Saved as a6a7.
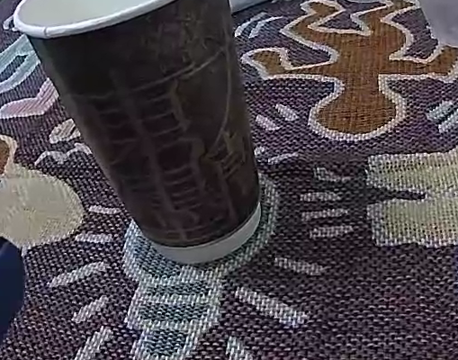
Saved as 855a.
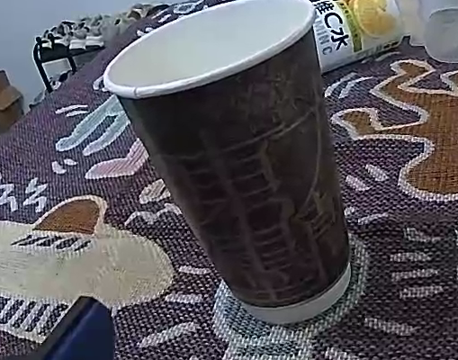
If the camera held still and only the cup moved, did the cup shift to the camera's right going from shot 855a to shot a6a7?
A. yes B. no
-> B. no
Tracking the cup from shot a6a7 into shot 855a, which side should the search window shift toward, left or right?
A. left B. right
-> B. right
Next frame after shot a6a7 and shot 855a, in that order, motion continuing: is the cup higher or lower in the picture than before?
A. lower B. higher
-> A. lower
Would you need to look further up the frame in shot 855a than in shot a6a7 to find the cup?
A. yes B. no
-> B. no
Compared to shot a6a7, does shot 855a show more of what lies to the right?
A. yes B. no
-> B. no
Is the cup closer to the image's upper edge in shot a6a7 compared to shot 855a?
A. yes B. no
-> A. yes
